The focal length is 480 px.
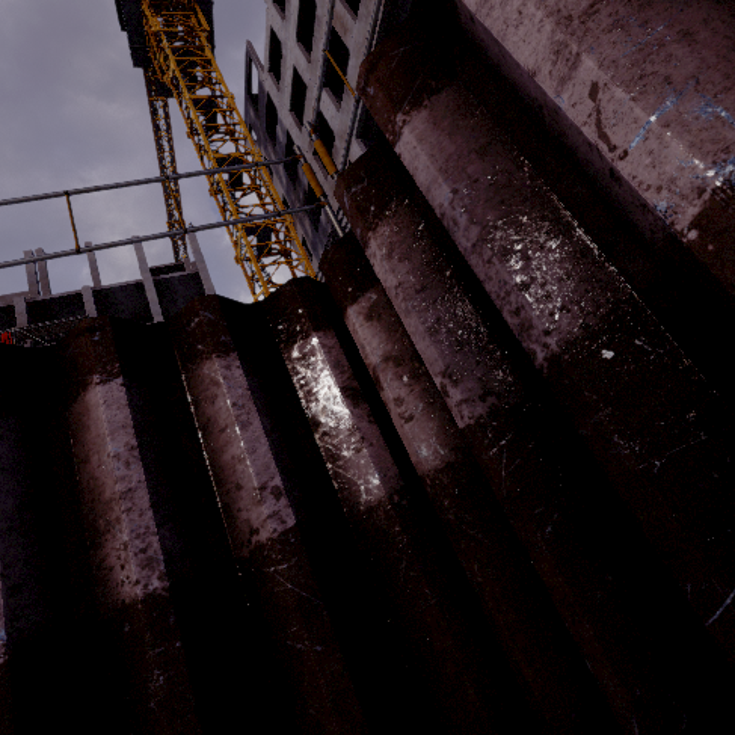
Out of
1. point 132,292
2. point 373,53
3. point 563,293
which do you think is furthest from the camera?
point 132,292

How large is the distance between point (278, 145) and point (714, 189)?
34523mm

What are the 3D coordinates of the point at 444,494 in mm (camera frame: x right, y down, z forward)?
(315, 516, 2002)

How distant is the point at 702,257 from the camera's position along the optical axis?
0.84m

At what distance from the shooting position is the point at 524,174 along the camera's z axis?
51.5 inches

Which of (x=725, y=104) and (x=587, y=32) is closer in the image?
(x=725, y=104)

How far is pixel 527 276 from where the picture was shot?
1.27 metres

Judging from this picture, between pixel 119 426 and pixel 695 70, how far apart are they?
2.14 meters

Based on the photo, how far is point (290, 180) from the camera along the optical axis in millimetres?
31129

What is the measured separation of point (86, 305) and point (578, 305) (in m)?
37.5

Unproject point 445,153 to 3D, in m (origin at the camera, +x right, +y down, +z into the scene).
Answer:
(0.24, -0.65, 1.44)

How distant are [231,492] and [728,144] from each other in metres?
1.96

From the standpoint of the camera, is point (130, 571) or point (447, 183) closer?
point (447, 183)

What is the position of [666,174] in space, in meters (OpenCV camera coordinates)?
(0.54, -0.35, 0.85)

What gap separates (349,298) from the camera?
7.83 feet

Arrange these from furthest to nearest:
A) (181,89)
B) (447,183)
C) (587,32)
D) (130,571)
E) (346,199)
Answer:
1. (181,89)
2. (346,199)
3. (130,571)
4. (447,183)
5. (587,32)

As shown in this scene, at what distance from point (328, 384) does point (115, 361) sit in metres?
0.96

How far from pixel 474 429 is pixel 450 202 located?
74cm

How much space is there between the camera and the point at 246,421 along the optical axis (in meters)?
2.15

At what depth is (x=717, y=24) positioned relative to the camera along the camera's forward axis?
0.81m

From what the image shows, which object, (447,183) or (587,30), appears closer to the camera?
(587,30)

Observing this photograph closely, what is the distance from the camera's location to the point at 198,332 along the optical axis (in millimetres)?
2346

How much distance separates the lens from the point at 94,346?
216 cm
